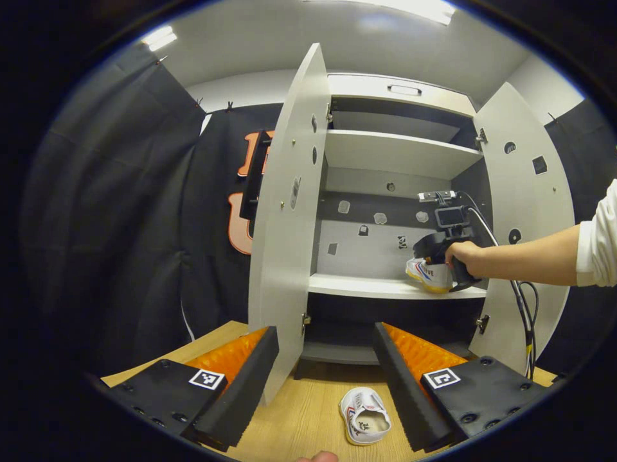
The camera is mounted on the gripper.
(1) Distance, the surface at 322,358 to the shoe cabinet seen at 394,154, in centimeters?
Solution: 68.1
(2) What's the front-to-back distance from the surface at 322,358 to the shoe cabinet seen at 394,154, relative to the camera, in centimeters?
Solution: 18.5
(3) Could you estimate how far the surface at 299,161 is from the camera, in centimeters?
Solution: 29.1
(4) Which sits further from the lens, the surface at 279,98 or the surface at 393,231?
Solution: surface at 279,98
